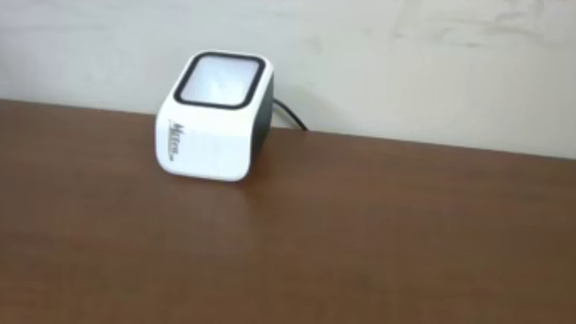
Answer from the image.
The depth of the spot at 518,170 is 56.0 cm.
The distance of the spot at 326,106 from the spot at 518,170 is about 22.5 cm.
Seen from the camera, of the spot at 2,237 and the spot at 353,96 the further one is the spot at 353,96.
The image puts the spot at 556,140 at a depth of 59.5 cm.
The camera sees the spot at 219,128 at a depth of 50.4 cm.
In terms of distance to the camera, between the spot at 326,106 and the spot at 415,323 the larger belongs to the spot at 326,106.
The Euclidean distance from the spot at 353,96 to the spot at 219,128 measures 18.6 cm.
